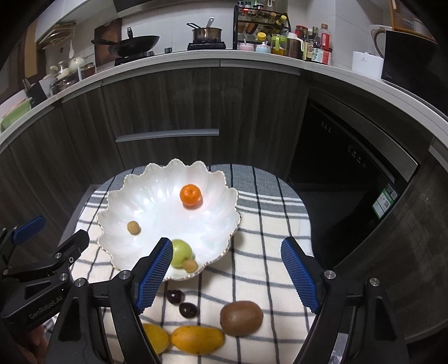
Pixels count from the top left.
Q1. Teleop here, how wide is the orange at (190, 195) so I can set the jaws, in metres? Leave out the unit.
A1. 0.05

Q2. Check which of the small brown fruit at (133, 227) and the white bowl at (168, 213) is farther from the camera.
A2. white bowl

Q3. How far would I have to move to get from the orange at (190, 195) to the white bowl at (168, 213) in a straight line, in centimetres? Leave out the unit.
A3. 7

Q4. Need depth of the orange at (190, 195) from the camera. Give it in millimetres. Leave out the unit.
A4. 360

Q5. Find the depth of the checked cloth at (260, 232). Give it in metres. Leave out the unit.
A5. 0.35

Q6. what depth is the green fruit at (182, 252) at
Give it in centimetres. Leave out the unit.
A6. 27

